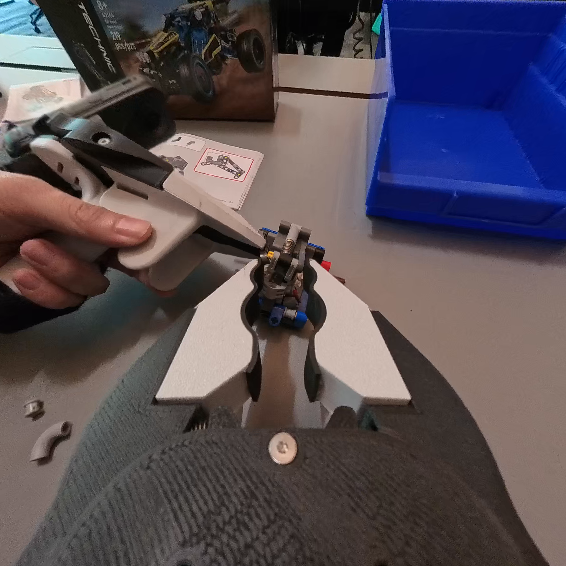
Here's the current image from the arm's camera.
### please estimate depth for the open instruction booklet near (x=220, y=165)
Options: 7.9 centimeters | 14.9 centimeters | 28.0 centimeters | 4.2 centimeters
28.0 centimeters

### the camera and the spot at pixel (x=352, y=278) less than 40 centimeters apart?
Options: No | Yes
Yes

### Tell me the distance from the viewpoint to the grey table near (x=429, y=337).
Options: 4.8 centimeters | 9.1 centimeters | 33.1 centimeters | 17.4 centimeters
17.4 centimeters

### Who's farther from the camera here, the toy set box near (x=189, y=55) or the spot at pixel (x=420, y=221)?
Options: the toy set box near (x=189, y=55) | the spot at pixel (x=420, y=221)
the toy set box near (x=189, y=55)

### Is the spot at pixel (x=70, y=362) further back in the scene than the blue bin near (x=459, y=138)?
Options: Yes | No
No

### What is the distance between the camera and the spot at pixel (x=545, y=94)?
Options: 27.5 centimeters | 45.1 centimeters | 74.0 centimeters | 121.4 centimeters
27.5 centimeters

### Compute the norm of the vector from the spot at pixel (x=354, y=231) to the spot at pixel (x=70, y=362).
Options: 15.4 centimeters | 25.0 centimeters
25.0 centimeters

